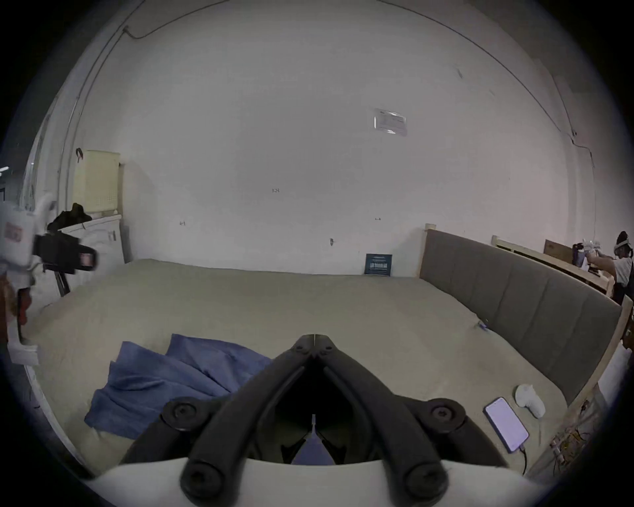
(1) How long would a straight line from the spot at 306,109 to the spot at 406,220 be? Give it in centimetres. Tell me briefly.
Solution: My estimate is 92 cm.
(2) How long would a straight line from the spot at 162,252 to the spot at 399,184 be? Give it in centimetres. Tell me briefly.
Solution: My estimate is 167 cm.
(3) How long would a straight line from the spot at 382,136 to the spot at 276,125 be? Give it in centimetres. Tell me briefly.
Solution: My estimate is 64 cm.
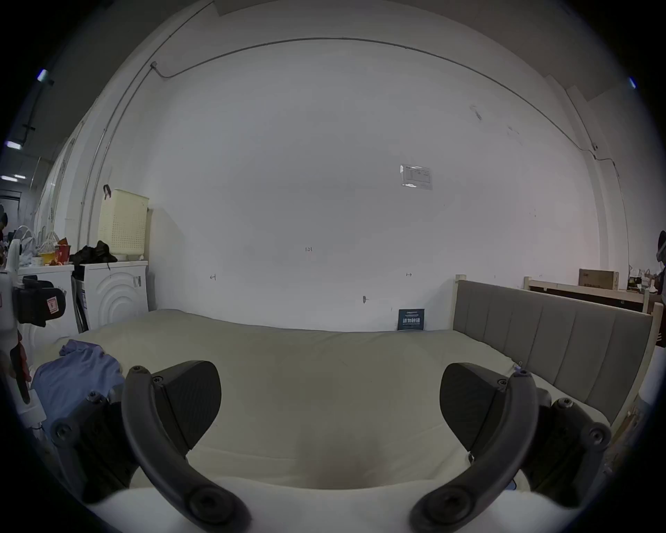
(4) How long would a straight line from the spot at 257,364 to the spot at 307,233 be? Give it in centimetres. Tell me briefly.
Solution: My estimate is 75 cm.
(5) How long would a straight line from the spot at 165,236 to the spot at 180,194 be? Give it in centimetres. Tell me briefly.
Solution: My estimate is 34 cm.
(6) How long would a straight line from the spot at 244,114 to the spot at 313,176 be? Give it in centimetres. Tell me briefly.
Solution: My estimate is 83 cm.
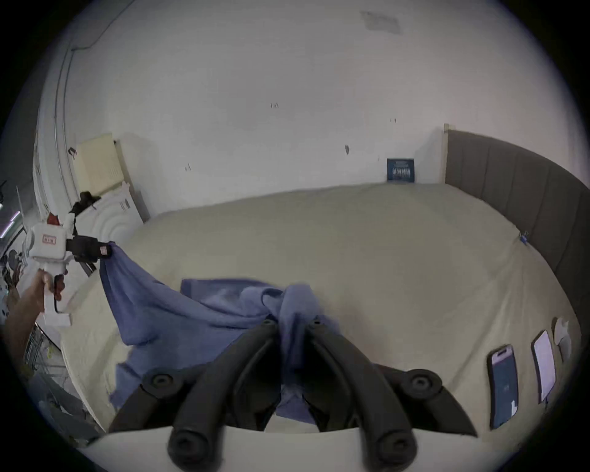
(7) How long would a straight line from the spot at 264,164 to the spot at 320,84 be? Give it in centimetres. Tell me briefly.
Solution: My estimate is 53 cm.
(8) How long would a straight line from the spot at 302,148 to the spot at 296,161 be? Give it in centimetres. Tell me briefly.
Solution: My estimate is 8 cm.
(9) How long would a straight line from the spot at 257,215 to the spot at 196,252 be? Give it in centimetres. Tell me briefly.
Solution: My estimate is 29 cm.
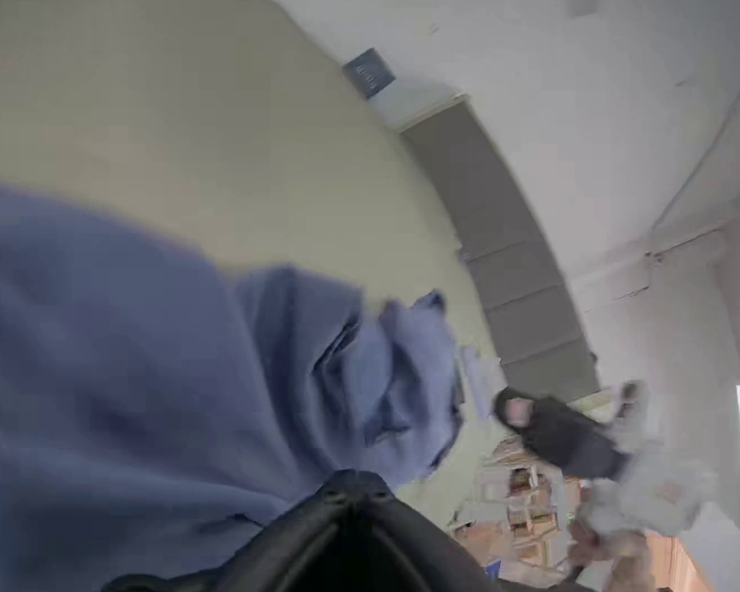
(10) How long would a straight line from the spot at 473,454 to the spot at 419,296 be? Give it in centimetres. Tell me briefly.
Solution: My estimate is 30 cm.
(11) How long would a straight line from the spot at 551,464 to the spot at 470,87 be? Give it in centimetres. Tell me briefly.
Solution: My estimate is 138 cm.
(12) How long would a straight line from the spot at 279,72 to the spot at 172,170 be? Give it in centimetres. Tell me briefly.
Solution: My estimate is 31 cm.
